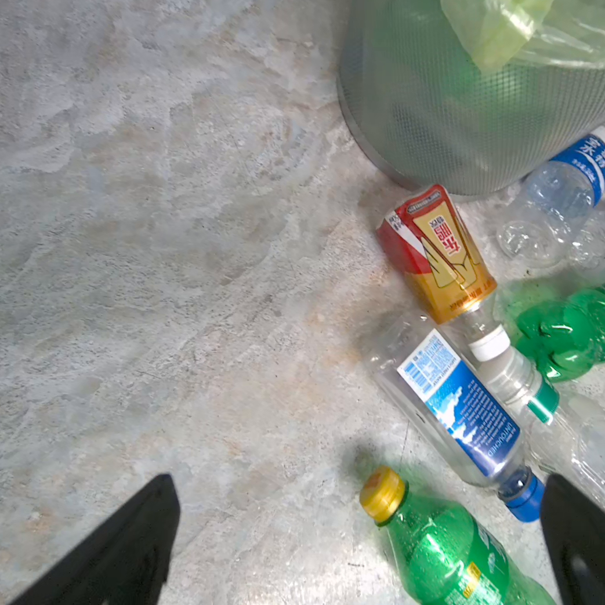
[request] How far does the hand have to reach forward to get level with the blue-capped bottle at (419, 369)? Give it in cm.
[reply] ~14.9 centimetres.
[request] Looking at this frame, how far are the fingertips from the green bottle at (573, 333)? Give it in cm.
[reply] ~27.1 centimetres.
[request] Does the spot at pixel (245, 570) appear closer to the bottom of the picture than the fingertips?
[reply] Yes.
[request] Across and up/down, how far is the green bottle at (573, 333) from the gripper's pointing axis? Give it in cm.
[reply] 17.1 centimetres right / 9.3 centimetres down.
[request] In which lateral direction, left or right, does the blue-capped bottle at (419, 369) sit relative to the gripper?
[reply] Right.
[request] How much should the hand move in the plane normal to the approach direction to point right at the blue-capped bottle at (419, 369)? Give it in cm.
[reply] 4.4 centimetres right / 9.2 centimetres down.
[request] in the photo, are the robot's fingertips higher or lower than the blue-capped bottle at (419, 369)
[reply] Lower.
